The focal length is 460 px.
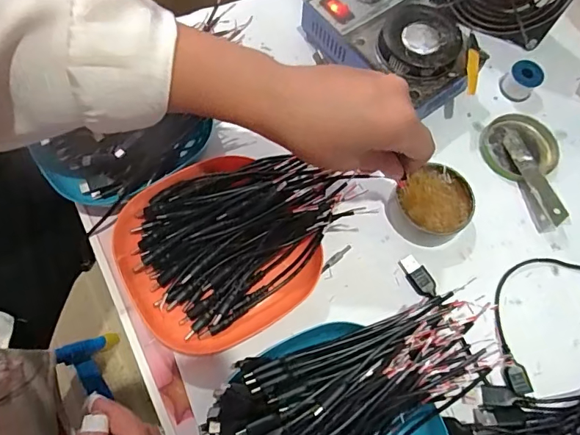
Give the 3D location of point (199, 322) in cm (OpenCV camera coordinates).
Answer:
(-6.6, 7.7, 33.2)

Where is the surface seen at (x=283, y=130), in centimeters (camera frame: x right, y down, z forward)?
(-0.4, -5.4, 28.2)

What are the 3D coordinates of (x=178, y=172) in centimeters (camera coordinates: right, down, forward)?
(-8.7, -3.5, 35.8)

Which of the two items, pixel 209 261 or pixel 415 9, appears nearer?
pixel 209 261

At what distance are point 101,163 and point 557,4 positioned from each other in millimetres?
435

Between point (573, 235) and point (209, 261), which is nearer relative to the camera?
point (209, 261)

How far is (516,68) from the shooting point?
1.415ft

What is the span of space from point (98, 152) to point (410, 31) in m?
0.284

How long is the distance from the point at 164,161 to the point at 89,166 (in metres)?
0.060

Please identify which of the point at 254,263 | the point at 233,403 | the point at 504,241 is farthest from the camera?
the point at 504,241

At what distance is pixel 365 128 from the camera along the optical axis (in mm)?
280

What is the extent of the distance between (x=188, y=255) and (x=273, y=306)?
0.246 ft

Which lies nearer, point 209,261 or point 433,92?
point 209,261

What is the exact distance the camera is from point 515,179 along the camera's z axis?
40.8 cm

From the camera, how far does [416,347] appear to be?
0.303 m

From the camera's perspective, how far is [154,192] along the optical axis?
355 millimetres

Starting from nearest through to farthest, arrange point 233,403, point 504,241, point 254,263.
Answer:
point 233,403 → point 254,263 → point 504,241

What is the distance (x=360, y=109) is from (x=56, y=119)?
0.187m

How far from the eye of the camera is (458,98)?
1.424ft

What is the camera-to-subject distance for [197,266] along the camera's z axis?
342 mm

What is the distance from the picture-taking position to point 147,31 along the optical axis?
10.06 inches

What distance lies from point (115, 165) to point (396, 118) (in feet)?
0.754

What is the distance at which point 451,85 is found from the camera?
398mm
